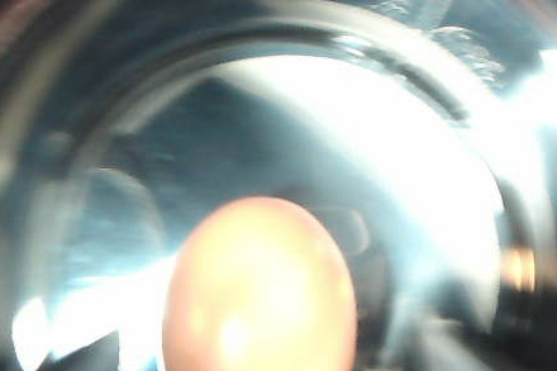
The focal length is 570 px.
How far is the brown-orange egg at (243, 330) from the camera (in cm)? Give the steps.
Physical size ≈ 4.3 cm
Edges: (165, 319), (354, 348)
Size in the image = sqrt((354 - 165)^2 + (348 - 319)^2) = 191 px
Distance from the camera = focal length * physical size / size in the image = 570 * 4.3 / 191 = 12.8 cm
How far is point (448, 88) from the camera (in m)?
0.160
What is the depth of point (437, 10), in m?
0.140
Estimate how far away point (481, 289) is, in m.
0.165
